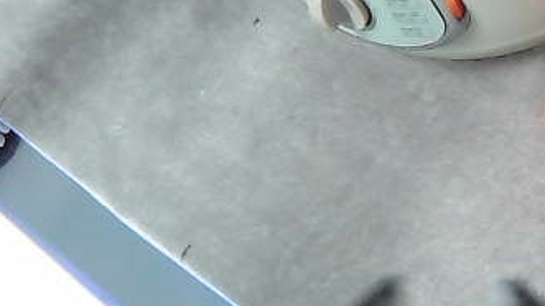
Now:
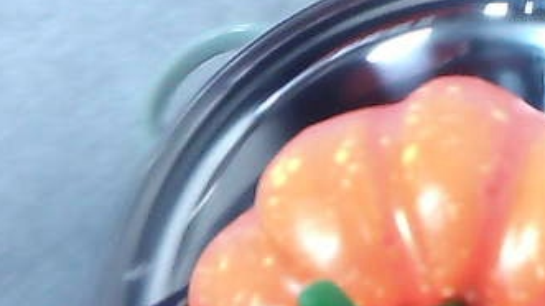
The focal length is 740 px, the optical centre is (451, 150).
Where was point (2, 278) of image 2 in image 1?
out of view
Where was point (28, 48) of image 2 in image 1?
out of view
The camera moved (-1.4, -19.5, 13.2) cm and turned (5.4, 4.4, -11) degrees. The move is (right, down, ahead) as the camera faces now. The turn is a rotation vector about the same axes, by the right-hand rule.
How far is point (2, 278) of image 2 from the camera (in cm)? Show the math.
In image 1: out of view, so can't triangulate
Estimated depth ~ 40.6 cm
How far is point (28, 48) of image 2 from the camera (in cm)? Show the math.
In image 1: out of view, so can't triangulate
Estimated depth ~ 49.6 cm
